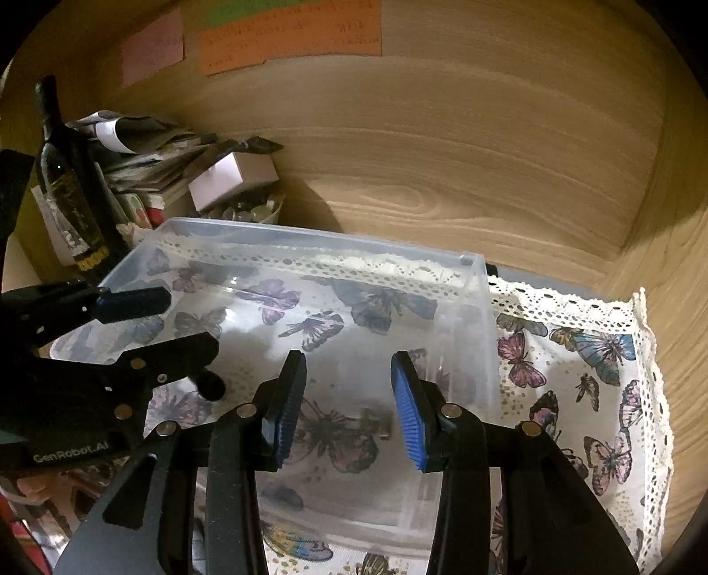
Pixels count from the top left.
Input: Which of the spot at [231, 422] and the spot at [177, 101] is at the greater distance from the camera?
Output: The spot at [177, 101].
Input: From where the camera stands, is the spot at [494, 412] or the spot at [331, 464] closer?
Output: The spot at [494, 412].
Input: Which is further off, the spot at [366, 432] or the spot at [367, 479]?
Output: The spot at [366, 432].
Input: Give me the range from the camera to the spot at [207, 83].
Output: 218 mm.
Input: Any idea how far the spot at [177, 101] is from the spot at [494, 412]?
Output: 432 mm.
